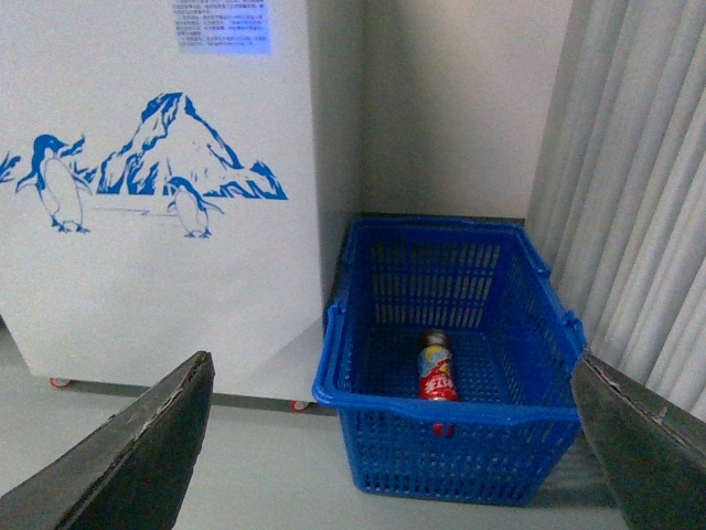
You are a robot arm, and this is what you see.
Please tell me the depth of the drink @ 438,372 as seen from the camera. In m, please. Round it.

0.76m

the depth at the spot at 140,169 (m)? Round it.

0.52m

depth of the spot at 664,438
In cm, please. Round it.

7cm

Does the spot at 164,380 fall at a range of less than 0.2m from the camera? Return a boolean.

true

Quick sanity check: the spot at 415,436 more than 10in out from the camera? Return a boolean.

true

